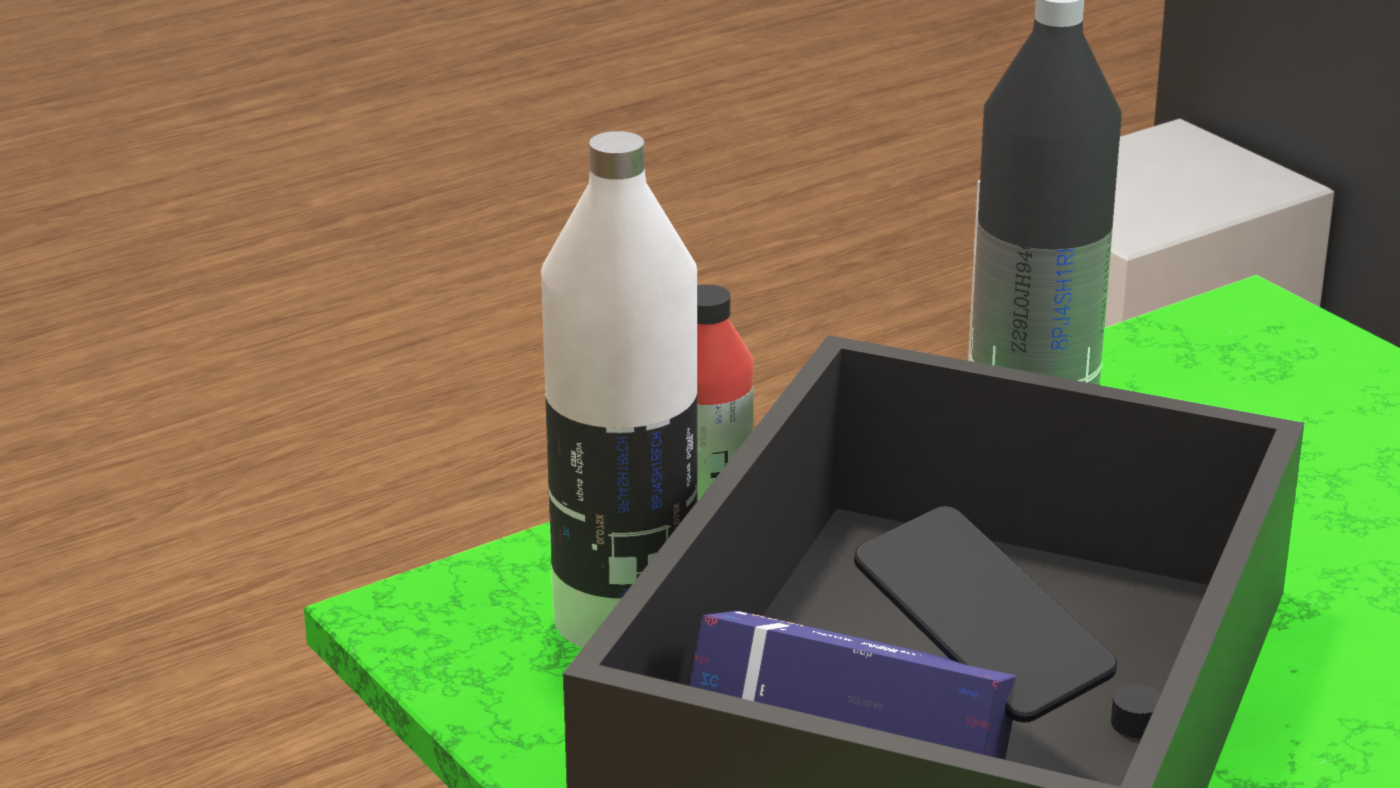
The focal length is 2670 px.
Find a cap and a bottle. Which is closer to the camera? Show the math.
Cap: pixel (1133, 709), depth: about 149.7 cm
Bottle: pixel (1047, 205), depth: about 169.2 cm
Comparison: 149.7 < 169.2
Answer: cap
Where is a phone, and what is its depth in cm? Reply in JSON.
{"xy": [985, 611], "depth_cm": 144.9}
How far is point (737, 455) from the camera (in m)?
1.547
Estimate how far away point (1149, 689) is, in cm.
151.3
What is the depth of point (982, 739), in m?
1.374
